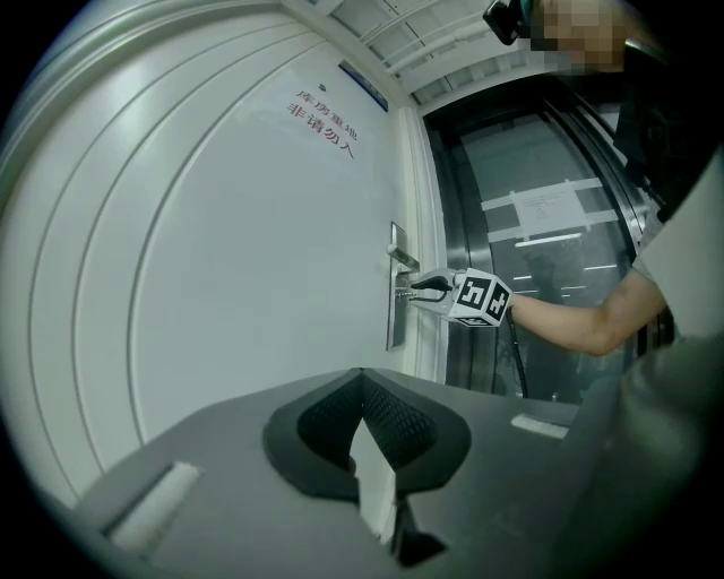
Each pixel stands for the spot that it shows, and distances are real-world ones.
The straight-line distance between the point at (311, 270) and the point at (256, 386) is 0.18 meters.
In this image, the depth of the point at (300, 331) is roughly 0.24 meters.
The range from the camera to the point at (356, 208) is 0.34 meters.
